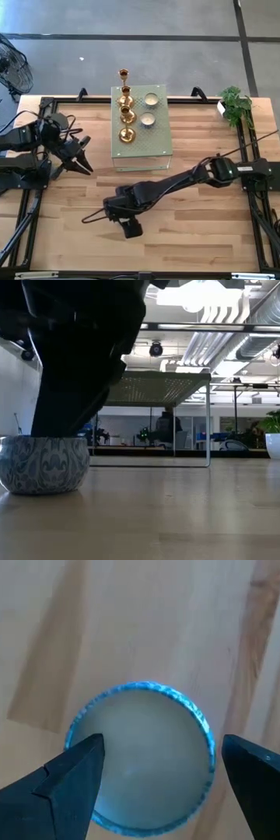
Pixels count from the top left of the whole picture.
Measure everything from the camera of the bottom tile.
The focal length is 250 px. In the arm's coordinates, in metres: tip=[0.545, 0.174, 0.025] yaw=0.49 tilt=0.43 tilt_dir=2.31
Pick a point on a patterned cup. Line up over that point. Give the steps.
Patterned cup: at (141, 757)
Going straight down, the gripper lands at: (169, 743)
Offset right in the image ≈ -0.011 m
Offset up in the image ≈ -0.006 m
Image right, in the arm's axes = (cos(yaw), sin(yaw)) = (cos(0.49), sin(0.49)) = (0.882, 0.471)
Image up, in the arm's axes = (-sin(yaw), cos(yaw)) = (-0.471, 0.882)
Move = offset right · image right + offset up · image up = -0.011 · (0.882, 0.471) + (-0.006) · (-0.471, 0.882) = (-0.007, -0.010) m
Target = tip + move = (0.545, 0.174) + (-0.007, -0.010) = (0.538, 0.164) m
Length of the move = √((-0.007)² + (-0.010)²) = 0.012 m
Already lined up (within 0.02 m)? 0.012 < 0.02, so yes
